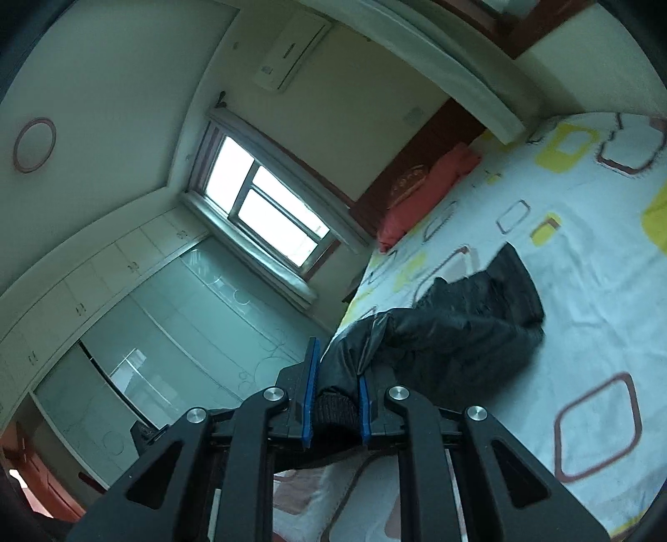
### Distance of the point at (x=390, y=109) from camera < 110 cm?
Nope.

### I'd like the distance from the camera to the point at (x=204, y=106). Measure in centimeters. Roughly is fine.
191 cm.

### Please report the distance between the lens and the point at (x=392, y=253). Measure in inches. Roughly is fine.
59 in.

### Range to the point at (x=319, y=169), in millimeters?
2119 mm.

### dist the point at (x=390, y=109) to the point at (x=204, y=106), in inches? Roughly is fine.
73 in.

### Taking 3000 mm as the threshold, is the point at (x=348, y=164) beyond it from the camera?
Nope.

